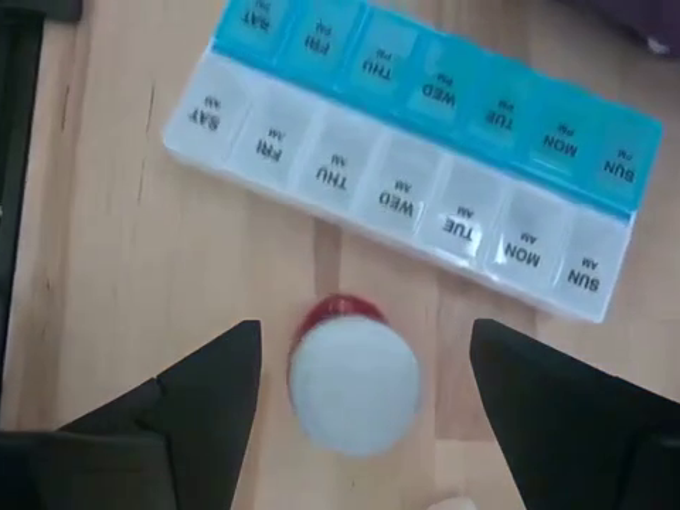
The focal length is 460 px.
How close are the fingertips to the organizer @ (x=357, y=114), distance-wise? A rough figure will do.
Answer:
10 centimeters.
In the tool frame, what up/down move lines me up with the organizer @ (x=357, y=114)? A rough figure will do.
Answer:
4 centimeters up.
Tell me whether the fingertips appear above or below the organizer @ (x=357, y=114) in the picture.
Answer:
Below.
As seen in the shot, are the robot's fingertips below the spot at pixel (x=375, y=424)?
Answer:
No.
